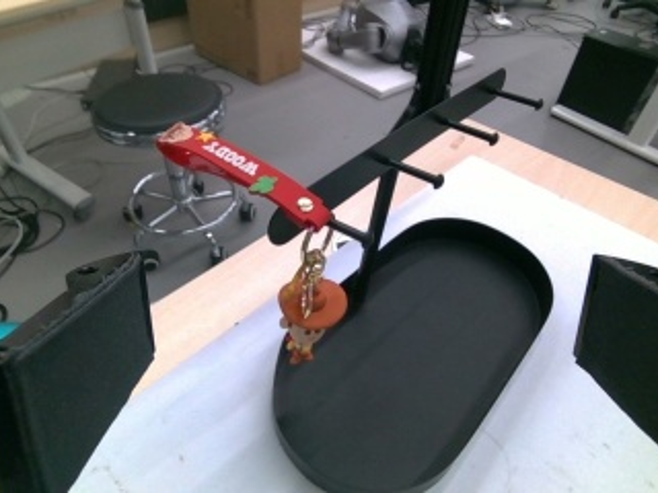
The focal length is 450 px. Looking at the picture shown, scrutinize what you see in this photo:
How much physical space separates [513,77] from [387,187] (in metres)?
2.38

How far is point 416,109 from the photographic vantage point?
145.1 centimetres

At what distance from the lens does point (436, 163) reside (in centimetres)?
61.9

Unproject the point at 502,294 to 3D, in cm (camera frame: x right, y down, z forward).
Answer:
(16.9, 4.7, 43.7)

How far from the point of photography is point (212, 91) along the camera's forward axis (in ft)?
3.67

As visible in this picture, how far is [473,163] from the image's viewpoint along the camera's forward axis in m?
0.60

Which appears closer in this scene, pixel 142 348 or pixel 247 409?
pixel 142 348

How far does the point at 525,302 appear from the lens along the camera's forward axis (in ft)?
1.40

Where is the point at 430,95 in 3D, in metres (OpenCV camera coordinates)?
(0.321, -0.478, 1.416)

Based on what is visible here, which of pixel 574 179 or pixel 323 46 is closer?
pixel 574 179

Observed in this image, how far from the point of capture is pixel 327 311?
265mm

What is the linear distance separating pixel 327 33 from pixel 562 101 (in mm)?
1203

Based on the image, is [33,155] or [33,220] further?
[33,155]

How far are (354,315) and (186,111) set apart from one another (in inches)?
32.19

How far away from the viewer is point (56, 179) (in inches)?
56.78

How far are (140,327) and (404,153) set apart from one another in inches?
9.07

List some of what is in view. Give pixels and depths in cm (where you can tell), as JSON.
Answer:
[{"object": "red keychain strap", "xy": [243, 177], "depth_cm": 23.1}, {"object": "black hanger stand", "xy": [439, 118]}, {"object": "black oval tray", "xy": [457, 432], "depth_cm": 33.8}, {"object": "small orange figure charm", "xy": [311, 309], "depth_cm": 26.0}]

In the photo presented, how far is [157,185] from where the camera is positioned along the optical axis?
1474 millimetres
